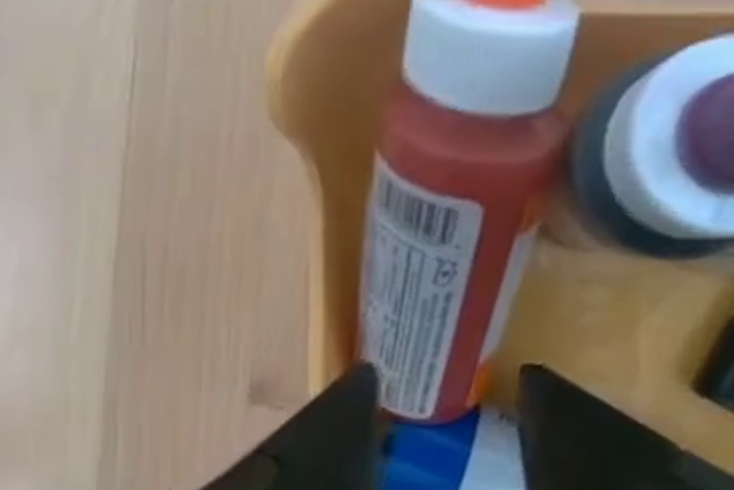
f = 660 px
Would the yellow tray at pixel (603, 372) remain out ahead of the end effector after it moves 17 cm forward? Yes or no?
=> No
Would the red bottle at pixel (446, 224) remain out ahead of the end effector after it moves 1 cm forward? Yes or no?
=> Yes
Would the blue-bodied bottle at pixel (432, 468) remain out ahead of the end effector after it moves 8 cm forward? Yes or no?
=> No
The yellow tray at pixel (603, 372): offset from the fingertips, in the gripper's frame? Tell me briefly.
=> Go 2.1 in right, 1.1 in down and 2.8 in forward.
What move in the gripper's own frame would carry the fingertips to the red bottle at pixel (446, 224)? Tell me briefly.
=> It's 0.1 in right, 1.0 in up and 0.9 in forward.
